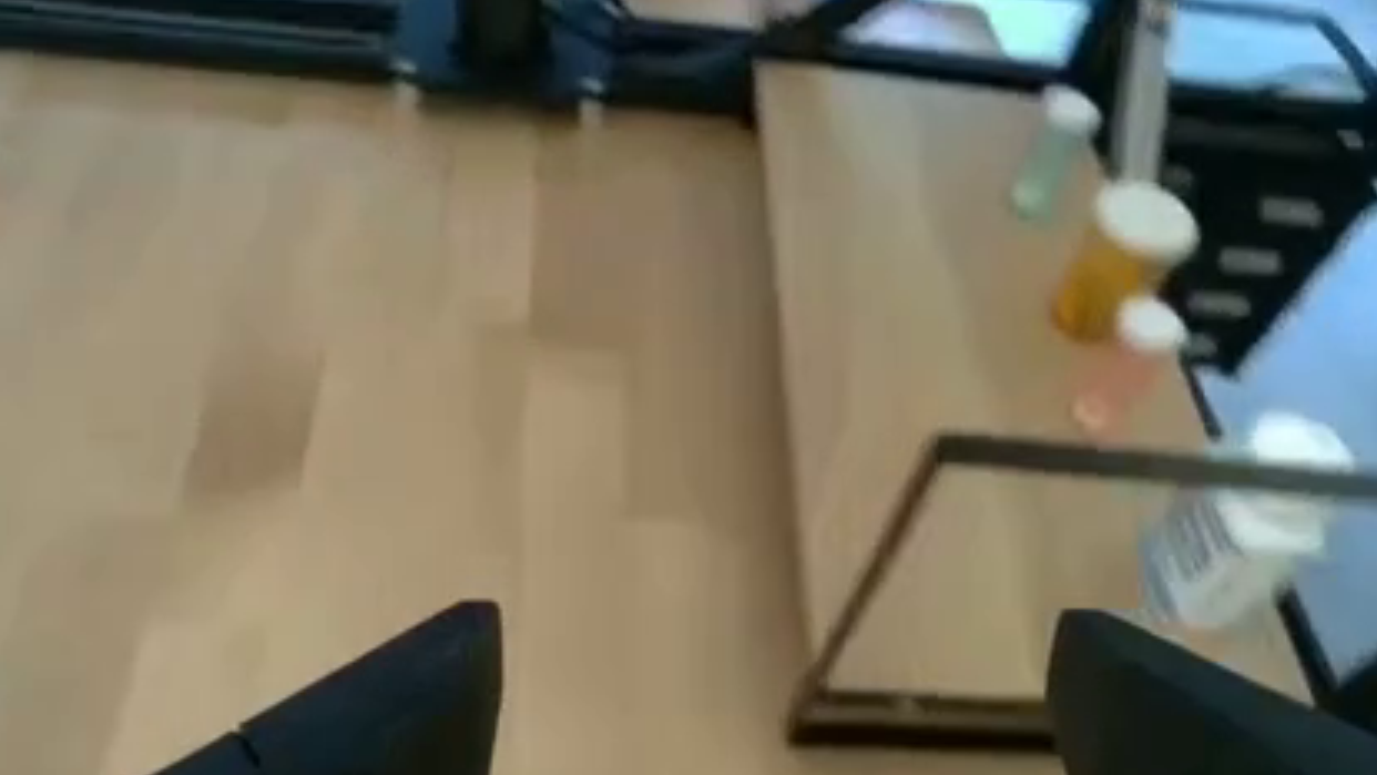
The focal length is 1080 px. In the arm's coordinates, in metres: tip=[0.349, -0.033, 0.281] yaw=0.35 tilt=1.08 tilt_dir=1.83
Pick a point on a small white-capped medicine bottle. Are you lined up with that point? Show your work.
Small white-capped medicine bottle: at (1228, 543)
Going straight down, the gripper lands: below the image
Offset right in the image ≈ 0.218 m
Offset up in the image ≈ 0.176 m
Image right, in the arm's axes = (cos(yaw), sin(yaw)) = (cos(0.35), sin(0.35)) = (0.939, 0.343)
Image up, in the arm's axes = (-sin(yaw), cos(yaw)) = (-0.343, 0.939)
Move = offset right * image right + offset up * image up = 0.218 * (0.939, 0.343) + 0.176 * (-0.343, 0.939) = (0.144, 0.240) m
Target = tip + move = (0.349, -0.033) + (0.144, 0.240) = (0.493, 0.207) m
Distance to move = sqrt(0.144^2 + 0.240^2) = 0.280 m
Lined up (within 0.02 m)? 0.280 >= 0.02, so no
